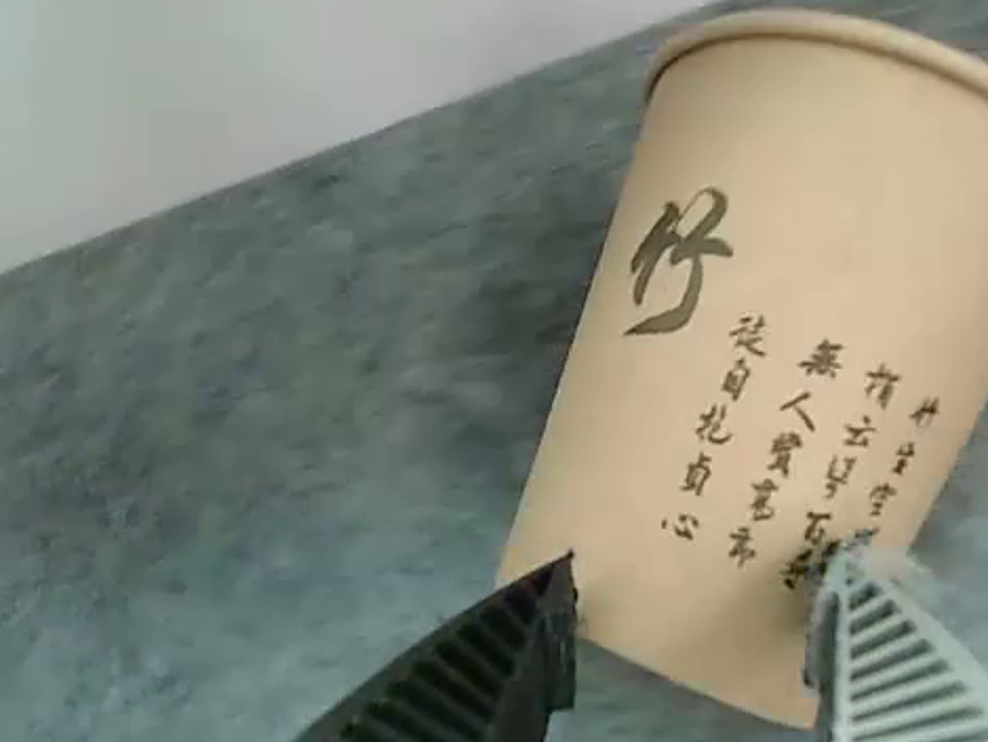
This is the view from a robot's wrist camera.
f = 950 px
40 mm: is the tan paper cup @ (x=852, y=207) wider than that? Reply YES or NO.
YES
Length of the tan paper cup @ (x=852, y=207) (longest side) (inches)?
3.6 in
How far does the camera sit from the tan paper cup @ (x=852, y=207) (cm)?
12.4 cm
